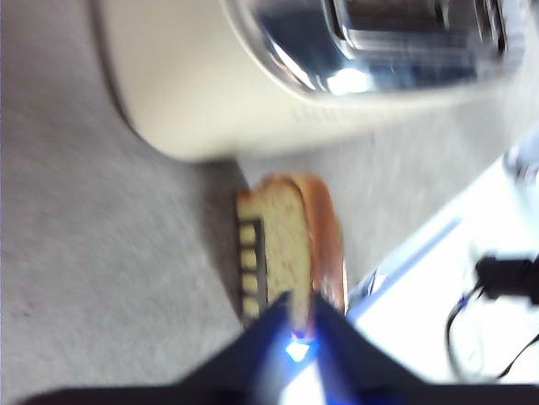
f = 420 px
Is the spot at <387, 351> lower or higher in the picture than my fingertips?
lower
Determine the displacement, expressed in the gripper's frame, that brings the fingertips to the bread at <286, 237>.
9mm to the left; 30mm down; 125mm forward
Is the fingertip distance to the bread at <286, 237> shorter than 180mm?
yep
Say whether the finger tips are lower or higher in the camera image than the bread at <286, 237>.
lower
